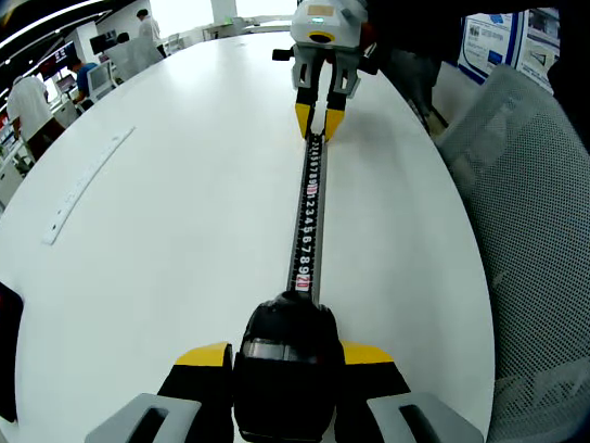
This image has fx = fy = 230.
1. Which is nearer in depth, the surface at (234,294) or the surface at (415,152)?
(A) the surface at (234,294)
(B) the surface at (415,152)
A
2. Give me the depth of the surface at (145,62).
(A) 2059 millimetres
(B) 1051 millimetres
B
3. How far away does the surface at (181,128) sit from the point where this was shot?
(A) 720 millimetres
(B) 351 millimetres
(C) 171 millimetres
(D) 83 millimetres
B
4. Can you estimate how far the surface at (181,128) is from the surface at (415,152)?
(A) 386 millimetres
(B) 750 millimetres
A
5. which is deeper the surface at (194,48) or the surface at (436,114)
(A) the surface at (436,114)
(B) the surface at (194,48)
A
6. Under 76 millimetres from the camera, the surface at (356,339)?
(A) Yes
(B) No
B
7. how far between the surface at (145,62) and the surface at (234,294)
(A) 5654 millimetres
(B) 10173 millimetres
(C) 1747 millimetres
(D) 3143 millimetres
C
